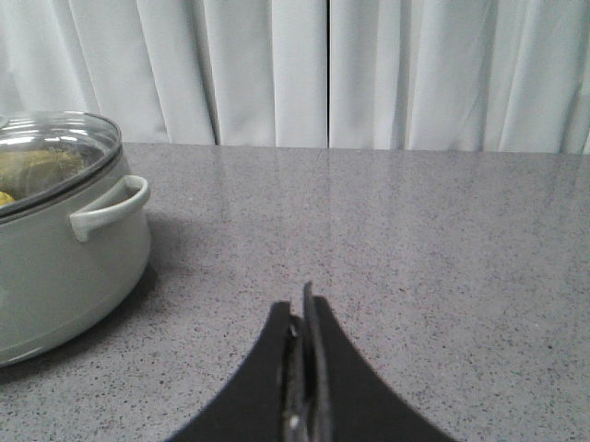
How far away does the point at (181, 341) sit from the point where this was shot (metres)? Roughly is fine.
0.39m
How far away from the viewer does the point at (41, 149) sit (metres)? Roughly is fine.
0.49m
What is the depth value of the point at (482, 310) (metres)? Roughly is fine.
0.40m
Tell which is farther away: the point at (21, 418) or the point at (321, 59).
the point at (321, 59)
Tell me how far into the scene the point at (230, 168) sits, measured from the camera. [metres] Roughly is fine.
0.71m
